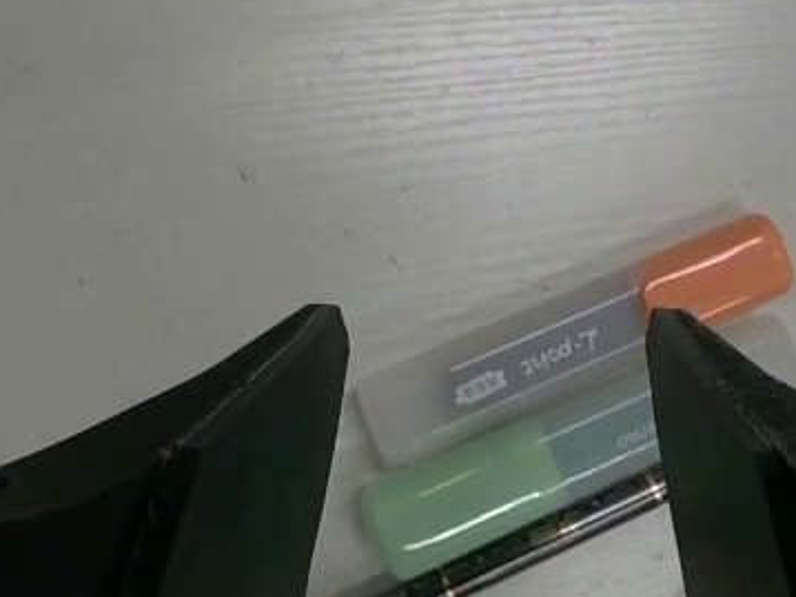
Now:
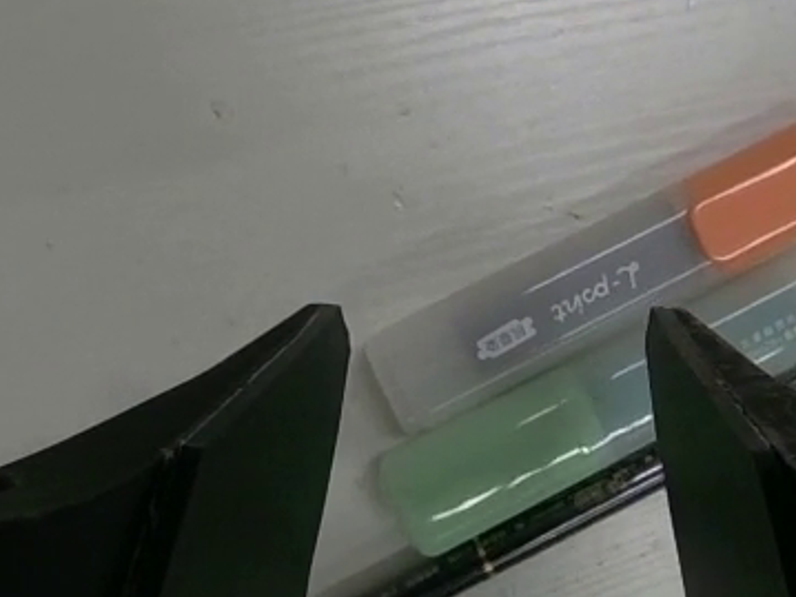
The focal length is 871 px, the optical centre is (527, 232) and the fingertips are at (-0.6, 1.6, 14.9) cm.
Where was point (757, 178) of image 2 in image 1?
[700, 265]
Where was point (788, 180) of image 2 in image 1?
[725, 269]
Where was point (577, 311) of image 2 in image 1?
[543, 368]
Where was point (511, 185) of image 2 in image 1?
[491, 257]
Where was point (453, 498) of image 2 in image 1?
[426, 530]
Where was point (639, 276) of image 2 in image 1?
[597, 341]
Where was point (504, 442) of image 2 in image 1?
[473, 481]
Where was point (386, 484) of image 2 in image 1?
[368, 513]
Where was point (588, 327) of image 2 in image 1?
[552, 382]
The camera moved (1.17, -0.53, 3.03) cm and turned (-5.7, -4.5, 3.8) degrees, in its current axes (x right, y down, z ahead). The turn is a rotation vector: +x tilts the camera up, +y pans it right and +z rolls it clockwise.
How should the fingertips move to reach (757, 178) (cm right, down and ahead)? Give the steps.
Same point in image 1: (700, 265)
Lens distortion: small
Corrected for the turn = (700, 265) rotated by (5.7, 4.5, -3.8) degrees = (772, 164)
Disparity in x = 772 - 757 = 15 px
Pixels from centre = 772 - 527 = 245 px
Depth = (focal length * move right - pixels from centre * move ahead) / disparity = (871 * 1.17 - 245 * 3.03) / 15 = (1019.07 - 742.35) / 15 = 276.72 / 15 = 18.4 cm
Right of the camera = (x - centre x) * depth / focal length = (757 - 527) * 18.4 / 871 = 4.9 cm
Down from the camera = (y - centre y) * depth / focal length = (178 - 232) * 18.4 / 871 = -1.1 cm
From the fingertips = (right, down, depth) - fingertips = (4.9, -1.1, 18.4) - (-0.6, 1.6, 14.9) = (5.5, -2.7, 3.5) cm
If I closed now, would that point be between the fingertips? no
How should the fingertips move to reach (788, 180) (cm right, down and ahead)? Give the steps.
Same point in image 1: (725, 269)
Lens distortion: small
Corrected for the turn = (725, 269) rotated by (5.7, 4.5, -3.8) degrees = (798, 166)
Disparity in y = 166 - 180 = -14 px
Pixels from centre = 166 - 232 = -66 px
Depth = (focal length * move down - pixels from centre * move ahead) / disparity = (871 * (-0.53) - (-66) * 3.03) / (-14) = (-461.63 - (-199.98)) / (-14) = -261.65 / (-14) = 18.7 cm
Right of the camera = (x - centre x) * depth / focal length = (788 - 527) * 18.7 / 871 = 5.6 cm
Down from the camera = (y - centre y) * depth / focal length = (180 - 232) * 18.7 / 871 = -1.1 cm
From the fingertips = (right, down, depth) - fingertips = (5.6, -1.1, 18.7) - (-0.6, 1.6, 14.9) = (6.2, -2.7, 3.8) cm
If I closed now, would that point be between the fingertips? no
